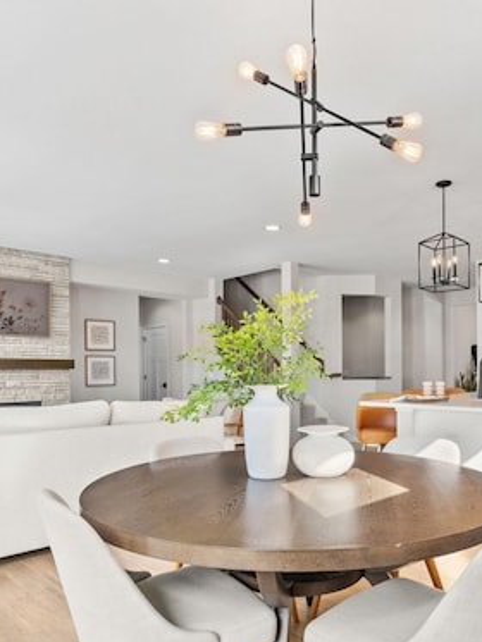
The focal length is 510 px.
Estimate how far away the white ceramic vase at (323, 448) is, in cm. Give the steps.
Opposite edges: (291, 452), (355, 452)
Actual size: about 22.2 cm
Apparent size = 355 - 291 = 64 px
Depth = focal length * actual size / apparent size = 510 * 22.2 / 64 = 176.9 cm
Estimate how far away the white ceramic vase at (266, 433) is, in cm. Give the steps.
Opposite edges: (266, 385), (266, 480)
Actual size: about 32.7 cm
Apparent size = 480 - 385 = 95 px
Depth = focal length * actual size / apparent size = 510 * 32.7 / 95 = 175.5 cm
